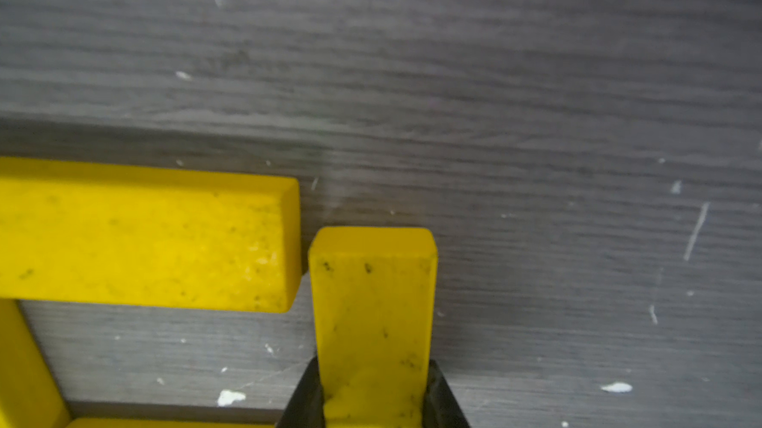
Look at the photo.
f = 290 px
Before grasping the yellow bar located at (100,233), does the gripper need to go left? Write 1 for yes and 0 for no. 1
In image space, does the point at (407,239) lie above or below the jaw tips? above
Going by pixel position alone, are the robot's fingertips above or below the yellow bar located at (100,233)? below
